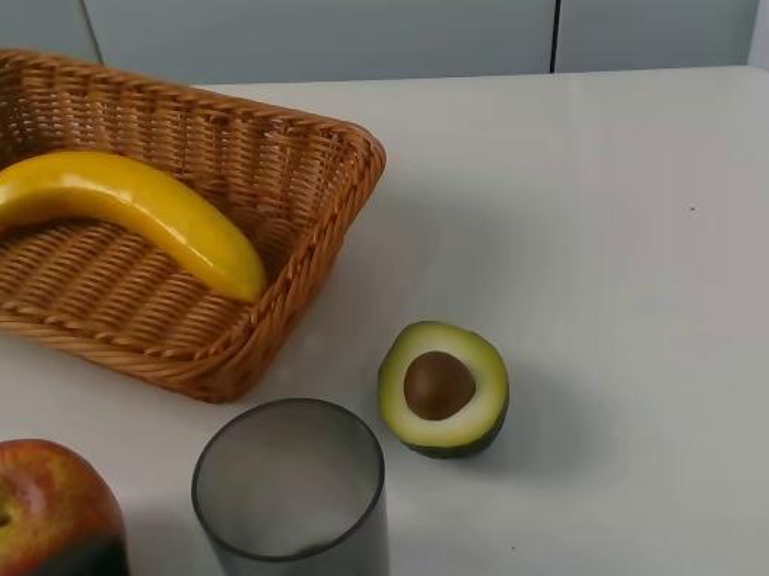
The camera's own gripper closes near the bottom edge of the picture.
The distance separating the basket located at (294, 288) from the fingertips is 33 cm.
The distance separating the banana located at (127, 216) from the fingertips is 43 cm.
